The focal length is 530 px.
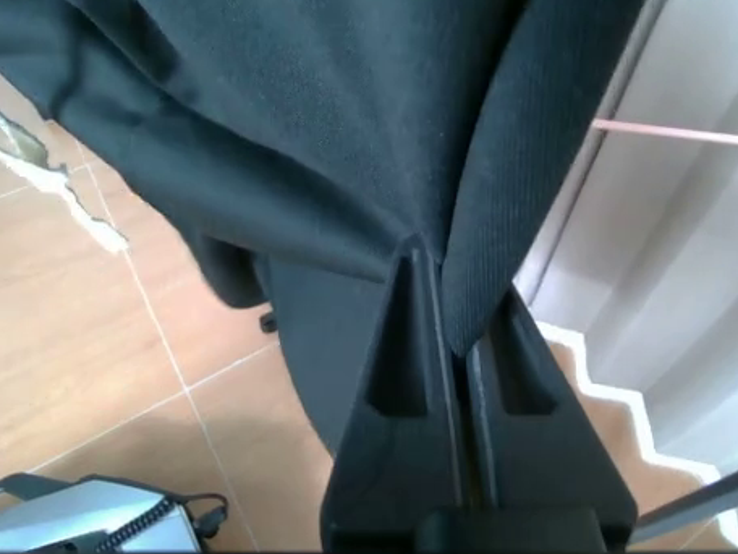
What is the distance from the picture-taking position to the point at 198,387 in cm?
119.2

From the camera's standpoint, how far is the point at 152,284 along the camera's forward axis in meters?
1.332

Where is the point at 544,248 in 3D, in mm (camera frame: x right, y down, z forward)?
(375, -60, 1087)

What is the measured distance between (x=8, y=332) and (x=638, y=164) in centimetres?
138.6

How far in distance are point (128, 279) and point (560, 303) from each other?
1.052m

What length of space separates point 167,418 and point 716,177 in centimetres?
112.4

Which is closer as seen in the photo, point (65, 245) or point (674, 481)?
point (674, 481)

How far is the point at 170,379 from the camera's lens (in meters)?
1.202

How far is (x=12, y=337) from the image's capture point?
1256 millimetres

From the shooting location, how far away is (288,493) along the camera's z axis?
1067 millimetres

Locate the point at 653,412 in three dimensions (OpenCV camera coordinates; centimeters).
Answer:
(62.0, 29.5, 108.9)

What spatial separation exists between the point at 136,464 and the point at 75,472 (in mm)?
122

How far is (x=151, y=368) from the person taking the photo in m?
1.216

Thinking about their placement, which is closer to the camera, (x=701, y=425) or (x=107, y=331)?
(x=701, y=425)

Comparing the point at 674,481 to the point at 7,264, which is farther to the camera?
the point at 7,264

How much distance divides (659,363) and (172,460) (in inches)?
40.01

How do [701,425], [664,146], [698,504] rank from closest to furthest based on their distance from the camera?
1. [698,504]
2. [664,146]
3. [701,425]

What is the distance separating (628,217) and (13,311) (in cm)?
137.6

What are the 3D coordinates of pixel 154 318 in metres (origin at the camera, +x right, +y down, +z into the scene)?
(-0.512, 0.099, 1.283)

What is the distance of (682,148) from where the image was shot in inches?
28.63

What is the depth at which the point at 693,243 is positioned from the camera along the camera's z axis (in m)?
0.772

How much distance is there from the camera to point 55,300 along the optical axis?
1308 mm

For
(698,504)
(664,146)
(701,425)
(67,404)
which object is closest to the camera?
(698,504)
